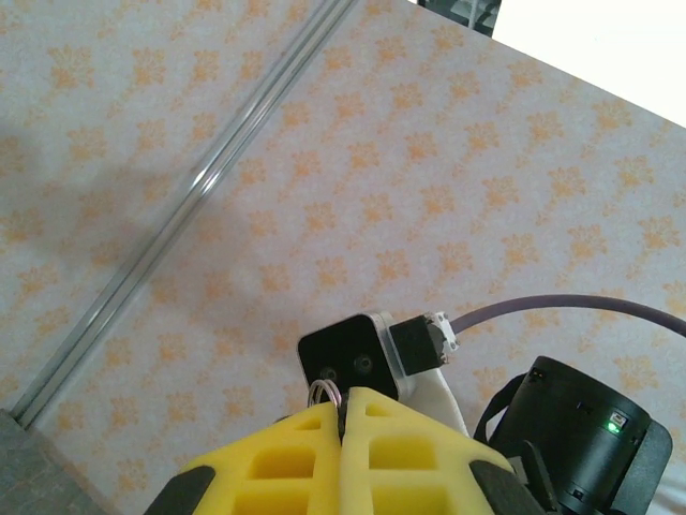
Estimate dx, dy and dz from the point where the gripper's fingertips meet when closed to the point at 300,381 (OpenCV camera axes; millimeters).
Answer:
(-57, 150, 539)

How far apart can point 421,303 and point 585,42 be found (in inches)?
73.86

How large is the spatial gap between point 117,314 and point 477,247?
58.4 cm

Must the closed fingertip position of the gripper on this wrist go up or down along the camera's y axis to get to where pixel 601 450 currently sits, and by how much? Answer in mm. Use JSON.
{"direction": "down", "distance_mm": 55}

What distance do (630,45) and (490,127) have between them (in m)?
1.608

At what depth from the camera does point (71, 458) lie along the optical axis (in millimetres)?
659

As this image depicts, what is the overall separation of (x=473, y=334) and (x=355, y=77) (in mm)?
461

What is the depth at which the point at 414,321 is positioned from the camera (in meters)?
0.181

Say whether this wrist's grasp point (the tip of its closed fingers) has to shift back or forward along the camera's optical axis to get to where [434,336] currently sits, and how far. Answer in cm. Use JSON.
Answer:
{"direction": "forward", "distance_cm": 8.7}

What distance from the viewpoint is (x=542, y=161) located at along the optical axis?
25.04 inches

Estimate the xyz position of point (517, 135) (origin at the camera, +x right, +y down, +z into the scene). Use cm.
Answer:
(27.8, -19.0, 65.0)

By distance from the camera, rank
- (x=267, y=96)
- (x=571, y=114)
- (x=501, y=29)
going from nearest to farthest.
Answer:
(x=571, y=114), (x=267, y=96), (x=501, y=29)

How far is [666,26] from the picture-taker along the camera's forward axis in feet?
5.246

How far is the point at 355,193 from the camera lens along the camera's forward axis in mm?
678

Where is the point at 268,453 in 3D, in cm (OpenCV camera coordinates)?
(-1.2, 3.3, 7.1)

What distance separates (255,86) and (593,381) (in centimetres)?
65.6

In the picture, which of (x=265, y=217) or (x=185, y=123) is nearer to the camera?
(x=185, y=123)

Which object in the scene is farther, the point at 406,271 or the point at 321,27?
the point at 321,27

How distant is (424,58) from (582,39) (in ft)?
5.299

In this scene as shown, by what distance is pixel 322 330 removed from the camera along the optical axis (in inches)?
7.37

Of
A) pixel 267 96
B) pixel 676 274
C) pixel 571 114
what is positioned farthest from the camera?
pixel 267 96

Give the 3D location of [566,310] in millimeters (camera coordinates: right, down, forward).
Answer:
(325, 74, 595)

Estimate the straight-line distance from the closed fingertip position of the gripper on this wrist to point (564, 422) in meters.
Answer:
0.163

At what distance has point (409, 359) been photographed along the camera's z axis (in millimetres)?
179

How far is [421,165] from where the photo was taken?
2.193 feet

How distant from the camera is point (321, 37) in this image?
0.718m
